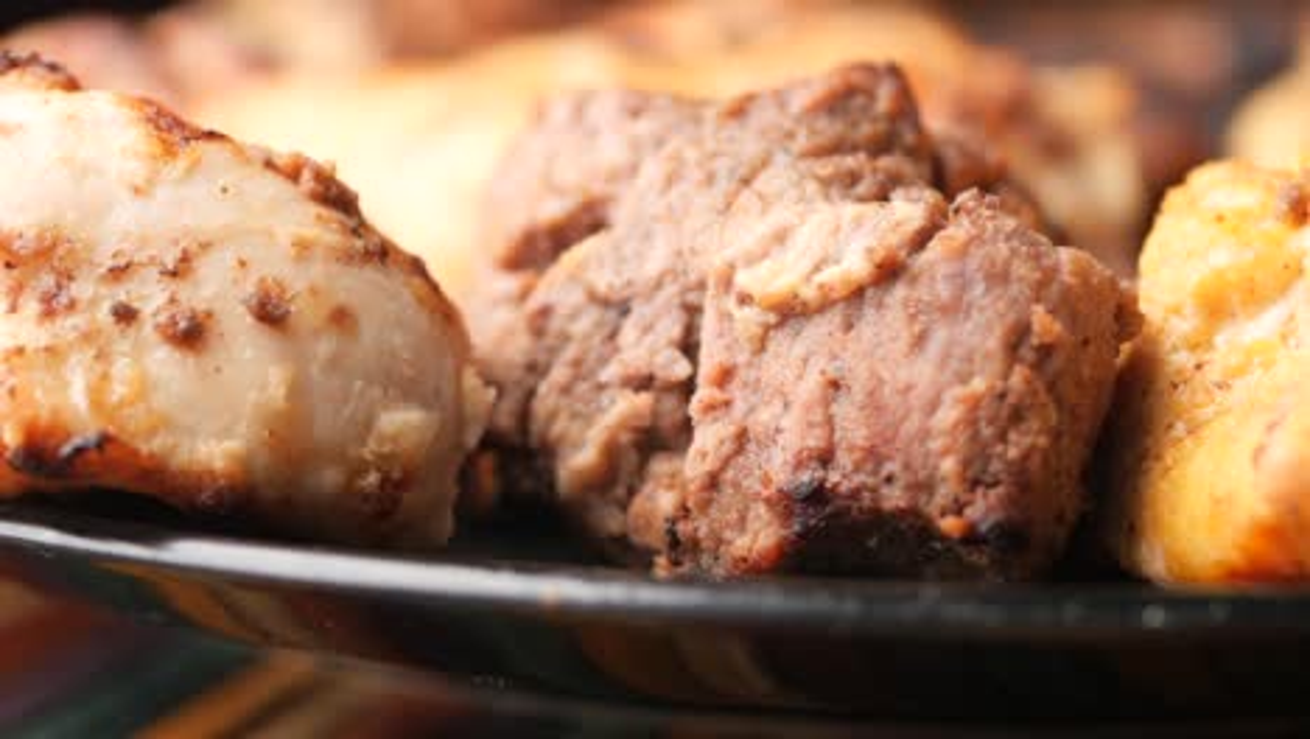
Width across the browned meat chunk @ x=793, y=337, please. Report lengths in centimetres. It's about 4.2 cm across.
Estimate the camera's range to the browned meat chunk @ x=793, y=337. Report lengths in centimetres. Estimated at 21.1 cm.
